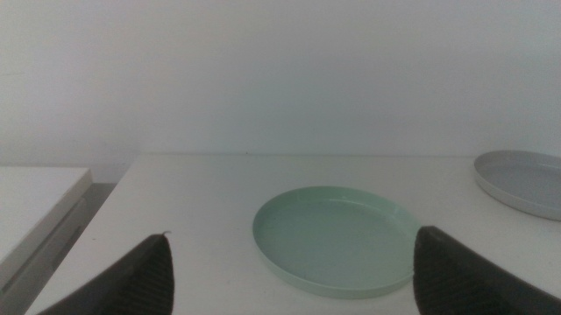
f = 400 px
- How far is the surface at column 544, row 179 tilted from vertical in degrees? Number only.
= 90
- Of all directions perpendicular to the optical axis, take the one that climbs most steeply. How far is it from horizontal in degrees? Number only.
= 65
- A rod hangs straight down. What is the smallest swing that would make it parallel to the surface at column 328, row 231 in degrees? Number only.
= 89
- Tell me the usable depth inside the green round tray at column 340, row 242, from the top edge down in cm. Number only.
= 1.5
